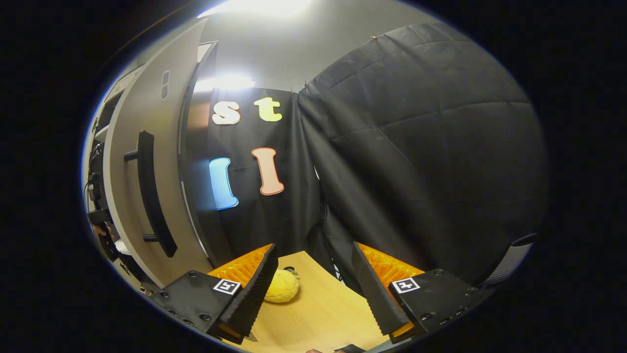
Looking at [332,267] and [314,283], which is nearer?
[314,283]

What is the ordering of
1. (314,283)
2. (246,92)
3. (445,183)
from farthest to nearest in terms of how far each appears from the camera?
(246,92) > (314,283) > (445,183)

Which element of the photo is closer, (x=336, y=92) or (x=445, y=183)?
(x=445, y=183)

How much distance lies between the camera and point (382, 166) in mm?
633

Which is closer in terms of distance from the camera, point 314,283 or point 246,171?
point 314,283

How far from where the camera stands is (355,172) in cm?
79.3

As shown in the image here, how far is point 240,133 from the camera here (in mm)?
849

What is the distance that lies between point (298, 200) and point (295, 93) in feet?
3.432

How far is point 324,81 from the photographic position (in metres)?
0.830

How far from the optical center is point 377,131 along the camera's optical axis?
0.620 metres

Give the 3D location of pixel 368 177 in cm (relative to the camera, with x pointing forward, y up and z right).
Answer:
(72.3, 1.3, 26.5)

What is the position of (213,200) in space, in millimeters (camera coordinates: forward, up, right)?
(516, -90, -393)

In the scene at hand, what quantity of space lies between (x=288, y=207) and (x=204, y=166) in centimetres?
63.1

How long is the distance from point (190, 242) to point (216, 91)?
3.582 ft

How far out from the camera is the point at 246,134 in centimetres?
86.9

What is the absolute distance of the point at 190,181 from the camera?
0.281m

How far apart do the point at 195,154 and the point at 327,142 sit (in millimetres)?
759

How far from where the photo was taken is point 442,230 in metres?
0.428

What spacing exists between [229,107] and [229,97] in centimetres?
11.8

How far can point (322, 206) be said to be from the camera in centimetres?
107.8

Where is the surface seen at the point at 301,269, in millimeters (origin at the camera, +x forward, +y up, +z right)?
(722, -553, -64)

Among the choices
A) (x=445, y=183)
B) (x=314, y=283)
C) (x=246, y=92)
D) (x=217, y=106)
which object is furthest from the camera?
(x=246, y=92)

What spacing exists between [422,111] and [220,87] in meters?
1.245
